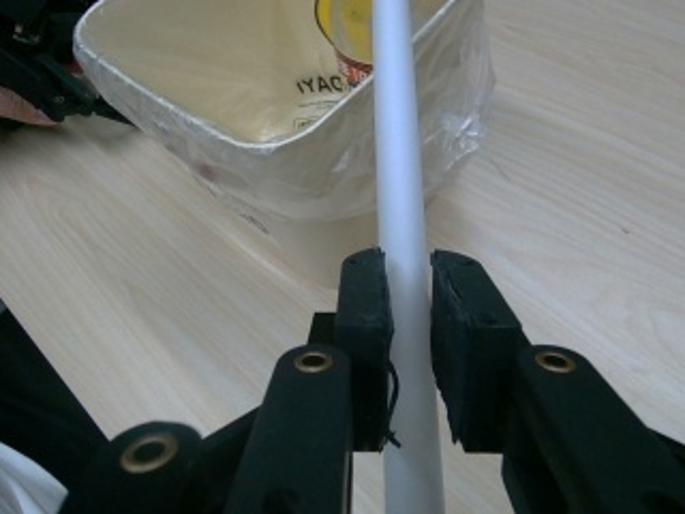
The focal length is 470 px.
Point to a cream square tub. Not visible? Then just say 'can't see it'.
Answer: (268,161)
Is there a white stick in this image?
Answer: yes
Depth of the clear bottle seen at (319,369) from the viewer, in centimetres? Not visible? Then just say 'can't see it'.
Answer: can't see it
